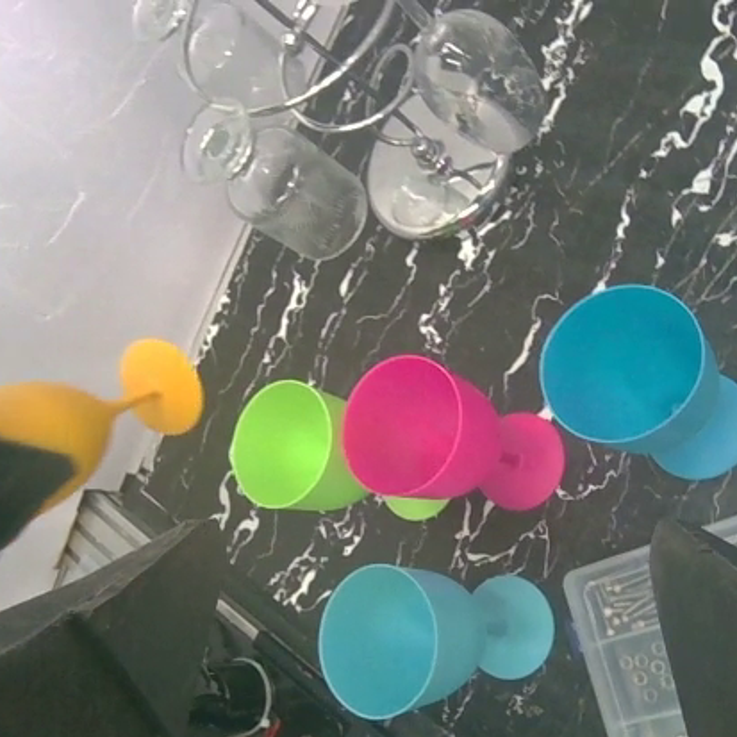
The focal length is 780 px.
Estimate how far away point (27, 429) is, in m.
0.429
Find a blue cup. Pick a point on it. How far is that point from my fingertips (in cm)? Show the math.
Where the fingertips would meet: pixel (435, 535), depth ≈ 14.9 cm
Blue cup: pixel (414, 632), depth ≈ 49.6 cm
Ahead = object depth − fingertip depth = 49.6 − 14.9 = 34.7 cm
Right of the fingertips ≈ -1.8 cm
Down from the fingertips ≈ 10.7 cm
Straight-line distance = √(ahead² + right² + down²) = √(34.7² + (-1.8)² + 10.7²) = 36.4 cm
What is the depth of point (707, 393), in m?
0.389
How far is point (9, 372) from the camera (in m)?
0.725
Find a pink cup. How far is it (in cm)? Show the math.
Pixel: (473, 455)
Edge pixels: (447, 498), (461, 378)
Size in pixels = √((461 − 447)² + (498 − 378)²) = 121 px
Actual size ≈ 7.2 cm
Distance from the camera = focal length × actual size / size in pixels = 780 × 7.2 / 121 = 46.4 cm
